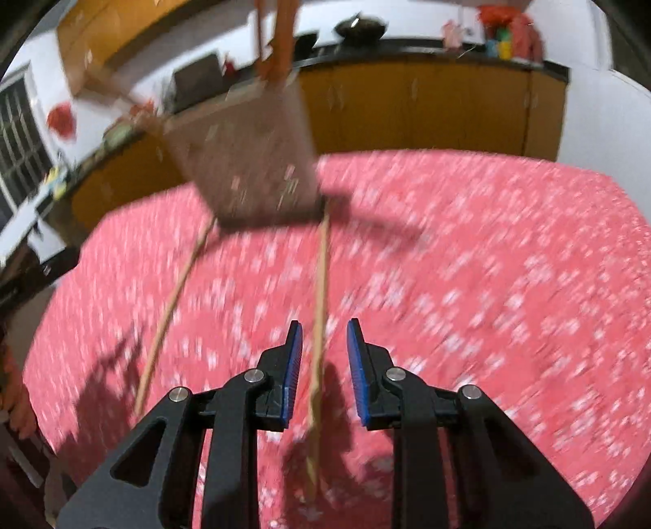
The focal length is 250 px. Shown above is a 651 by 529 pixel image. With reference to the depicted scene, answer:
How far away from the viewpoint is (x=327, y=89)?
3.453 feet

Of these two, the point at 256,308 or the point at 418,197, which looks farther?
the point at 418,197

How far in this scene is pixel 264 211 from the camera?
252 millimetres

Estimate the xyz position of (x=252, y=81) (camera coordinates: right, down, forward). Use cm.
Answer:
(-37.6, -95.2, 101.5)

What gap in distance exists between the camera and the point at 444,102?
3.389 feet

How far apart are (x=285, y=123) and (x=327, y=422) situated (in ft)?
0.708

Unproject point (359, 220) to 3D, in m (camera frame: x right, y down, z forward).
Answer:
(0.035, -0.044, 0.251)

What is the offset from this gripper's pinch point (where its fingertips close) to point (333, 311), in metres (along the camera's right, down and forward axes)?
(0.005, -0.001, 0.057)

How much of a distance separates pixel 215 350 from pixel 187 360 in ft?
0.097

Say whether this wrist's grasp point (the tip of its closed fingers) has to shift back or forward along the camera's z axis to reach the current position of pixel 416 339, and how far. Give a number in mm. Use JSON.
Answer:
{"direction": "forward", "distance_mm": 29}

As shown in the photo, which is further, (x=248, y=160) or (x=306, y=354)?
(x=248, y=160)

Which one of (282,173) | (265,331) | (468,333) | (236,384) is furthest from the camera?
(282,173)

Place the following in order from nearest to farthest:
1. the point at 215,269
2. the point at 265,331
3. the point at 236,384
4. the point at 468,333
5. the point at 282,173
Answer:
1. the point at 236,384
2. the point at 468,333
3. the point at 265,331
4. the point at 282,173
5. the point at 215,269

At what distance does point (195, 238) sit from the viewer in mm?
293

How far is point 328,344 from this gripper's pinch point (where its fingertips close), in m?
0.044

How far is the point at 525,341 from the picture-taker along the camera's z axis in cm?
13.2

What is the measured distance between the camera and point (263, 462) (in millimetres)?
119

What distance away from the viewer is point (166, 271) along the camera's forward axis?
263 millimetres

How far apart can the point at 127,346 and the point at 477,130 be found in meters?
1.678

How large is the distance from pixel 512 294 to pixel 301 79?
4.300 ft

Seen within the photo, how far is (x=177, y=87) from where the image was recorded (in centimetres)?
133.9

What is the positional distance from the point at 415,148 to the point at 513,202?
4.076 feet

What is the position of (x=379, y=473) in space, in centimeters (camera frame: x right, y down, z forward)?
(3.1, 12.0, 10.5)

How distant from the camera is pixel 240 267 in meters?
0.239

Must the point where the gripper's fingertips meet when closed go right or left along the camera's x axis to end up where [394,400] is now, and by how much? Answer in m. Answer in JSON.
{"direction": "right", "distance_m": 0.021}

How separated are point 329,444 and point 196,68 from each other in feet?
7.133

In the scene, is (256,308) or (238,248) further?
(238,248)
